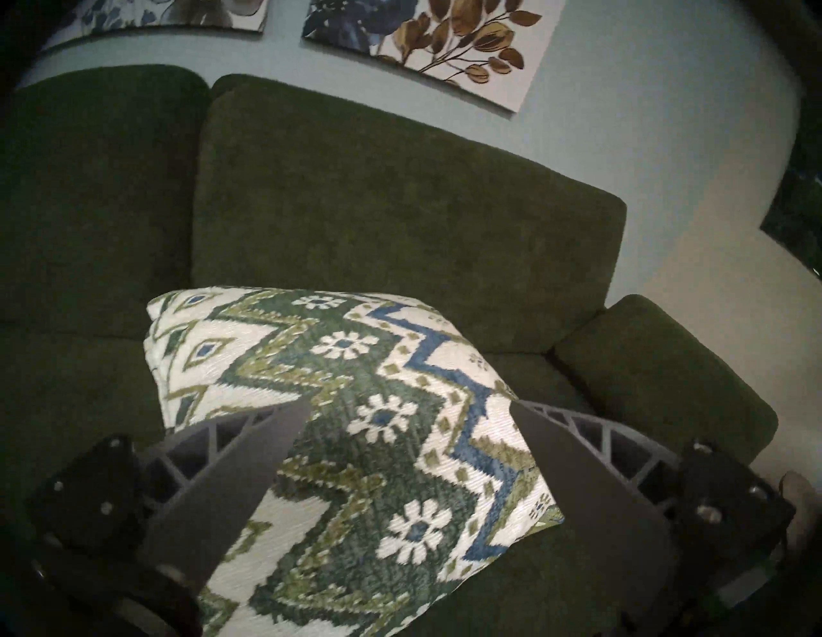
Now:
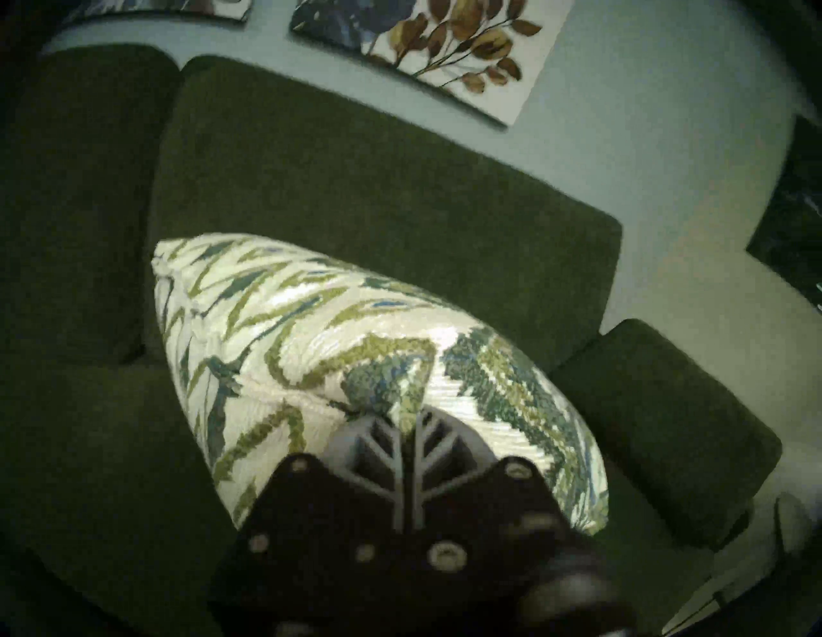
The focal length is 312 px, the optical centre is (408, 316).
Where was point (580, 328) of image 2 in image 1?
[583, 303]
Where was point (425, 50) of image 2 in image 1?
[429, 48]
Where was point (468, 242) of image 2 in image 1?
[470, 227]
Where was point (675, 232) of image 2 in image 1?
[689, 209]
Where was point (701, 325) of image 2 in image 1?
[716, 302]
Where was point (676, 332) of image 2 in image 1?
[691, 309]
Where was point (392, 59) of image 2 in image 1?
[399, 58]
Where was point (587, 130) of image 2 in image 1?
[593, 111]
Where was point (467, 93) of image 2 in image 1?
[472, 84]
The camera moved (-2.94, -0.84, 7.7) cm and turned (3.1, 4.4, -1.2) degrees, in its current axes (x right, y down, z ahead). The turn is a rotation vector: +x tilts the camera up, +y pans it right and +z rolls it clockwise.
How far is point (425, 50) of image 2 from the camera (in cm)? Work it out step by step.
Same point in image 1: (429, 48)
Lens distortion: too large to triangulate
Depth by eye ≈ 64.3 cm
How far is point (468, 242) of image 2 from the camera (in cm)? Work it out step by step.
Same point in image 1: (470, 227)
Lens distortion: small
With the camera's turn undone = (470, 227) rotated by (-3.1, -4.4, 1.2) degrees = (446, 247)
Parallax in x = 446 - 468 = -22 px
Pixels from centre = 446 - 408 = 38 px
Depth = (focal length * move right - pixels from centre * move ahead) / parallax = (312 * (-2.94) - 38 * 7.7) / (-22) = (-917.28 - 292.6) / (-22) = -1209.88 / (-22) = 55.0 cm
